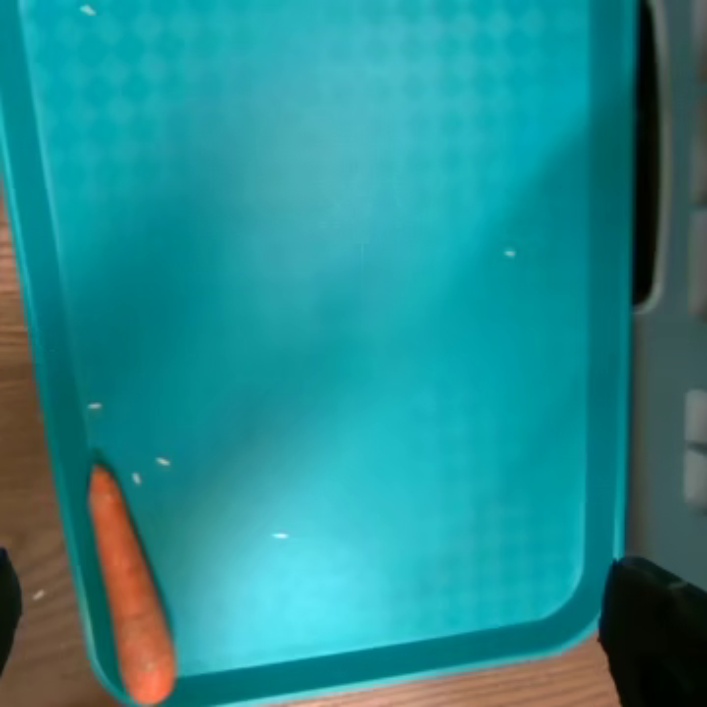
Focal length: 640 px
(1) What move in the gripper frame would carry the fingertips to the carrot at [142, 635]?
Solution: Left 8.7 cm, down 19.9 cm, forward 15.7 cm
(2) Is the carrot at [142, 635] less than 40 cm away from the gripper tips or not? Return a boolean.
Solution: True
